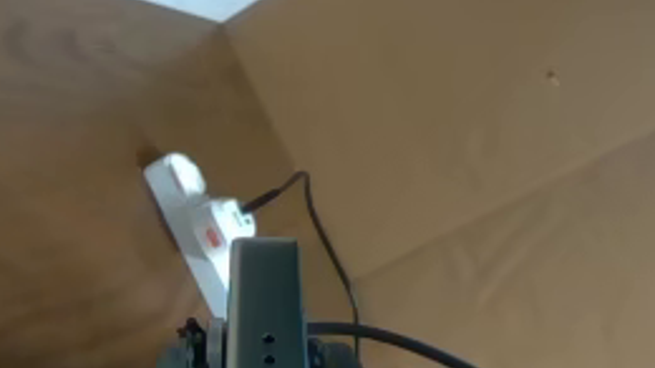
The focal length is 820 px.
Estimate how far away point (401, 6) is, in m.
1.14
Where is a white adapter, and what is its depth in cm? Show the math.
Location: (207, 223)
Opposite edges: (179, 243), (242, 212)
Apparent size = sqrt((242 - 179)**2 + (243 - 212)**2) = 70 px
True size ~ 6.4 cm
Distance from the camera = focal length * true size / apparent size = 820 * 6.4 / 70 = 75.0 cm
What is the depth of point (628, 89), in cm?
103.5
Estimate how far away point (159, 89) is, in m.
0.89
